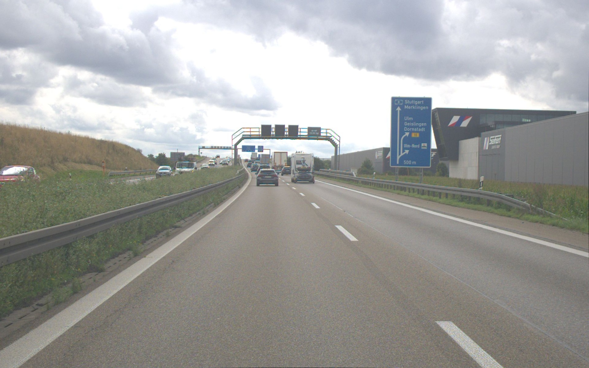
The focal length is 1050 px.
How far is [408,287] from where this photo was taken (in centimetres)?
1365

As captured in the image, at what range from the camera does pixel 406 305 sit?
39.0ft

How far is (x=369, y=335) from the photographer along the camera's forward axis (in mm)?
9746

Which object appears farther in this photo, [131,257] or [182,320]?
[131,257]

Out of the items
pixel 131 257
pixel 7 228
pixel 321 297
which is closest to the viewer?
pixel 7 228

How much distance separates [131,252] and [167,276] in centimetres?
422

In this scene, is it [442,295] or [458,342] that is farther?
[442,295]

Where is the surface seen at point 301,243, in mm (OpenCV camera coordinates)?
(186, 1290, 21416)

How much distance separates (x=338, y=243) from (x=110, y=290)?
28.7 ft

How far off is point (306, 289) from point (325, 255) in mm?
5201

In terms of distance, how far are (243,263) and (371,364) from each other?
29.4 ft

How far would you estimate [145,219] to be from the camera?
21.8m

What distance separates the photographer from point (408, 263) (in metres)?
17.2

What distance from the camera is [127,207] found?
20469 millimetres

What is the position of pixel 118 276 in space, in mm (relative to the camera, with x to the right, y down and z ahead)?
(-2462, 1351, 14909)

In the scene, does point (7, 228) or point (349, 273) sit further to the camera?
point (349, 273)

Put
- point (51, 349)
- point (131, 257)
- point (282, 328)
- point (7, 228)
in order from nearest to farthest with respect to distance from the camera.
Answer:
point (51, 349) → point (282, 328) → point (7, 228) → point (131, 257)

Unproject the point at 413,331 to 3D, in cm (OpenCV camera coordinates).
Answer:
(114, 143, 995)

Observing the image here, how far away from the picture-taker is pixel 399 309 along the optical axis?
11.5 meters

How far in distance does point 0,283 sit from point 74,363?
2.44 meters

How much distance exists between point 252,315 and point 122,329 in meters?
1.50

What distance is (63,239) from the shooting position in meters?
14.0

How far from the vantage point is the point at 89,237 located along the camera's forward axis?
15513mm
